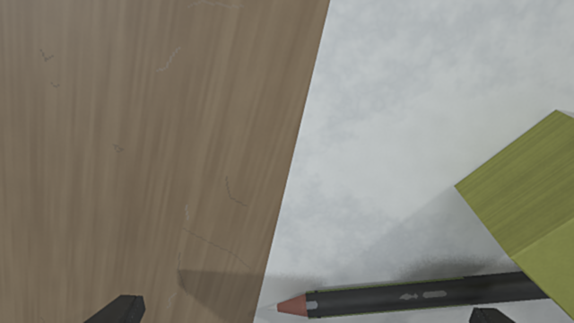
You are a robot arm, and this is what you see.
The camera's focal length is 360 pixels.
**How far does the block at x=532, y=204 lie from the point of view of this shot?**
7.9 cm

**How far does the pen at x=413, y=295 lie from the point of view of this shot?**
11.1 cm

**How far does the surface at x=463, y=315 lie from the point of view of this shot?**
12.4 cm

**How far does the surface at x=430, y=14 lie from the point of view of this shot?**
8.3 cm

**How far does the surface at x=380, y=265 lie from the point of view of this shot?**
11.6 cm

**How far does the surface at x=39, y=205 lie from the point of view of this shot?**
11.0 cm

